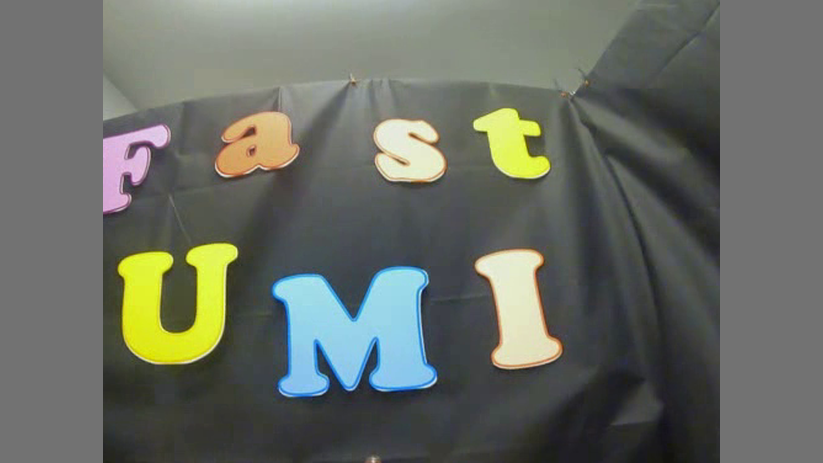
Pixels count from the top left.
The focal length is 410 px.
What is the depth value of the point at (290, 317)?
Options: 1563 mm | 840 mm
840 mm
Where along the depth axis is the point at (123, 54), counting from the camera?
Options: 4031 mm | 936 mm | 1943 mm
1943 mm
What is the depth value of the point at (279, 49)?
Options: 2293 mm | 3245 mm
2293 mm
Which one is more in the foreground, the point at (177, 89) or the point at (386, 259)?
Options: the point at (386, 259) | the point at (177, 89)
the point at (386, 259)
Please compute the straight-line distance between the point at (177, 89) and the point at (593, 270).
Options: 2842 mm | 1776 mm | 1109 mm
2842 mm
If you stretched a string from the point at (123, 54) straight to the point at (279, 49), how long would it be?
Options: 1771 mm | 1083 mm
1083 mm
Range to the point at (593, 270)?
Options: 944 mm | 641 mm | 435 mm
944 mm
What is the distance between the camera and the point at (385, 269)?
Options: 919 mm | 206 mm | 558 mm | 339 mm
919 mm
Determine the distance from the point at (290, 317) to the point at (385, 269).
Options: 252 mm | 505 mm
252 mm
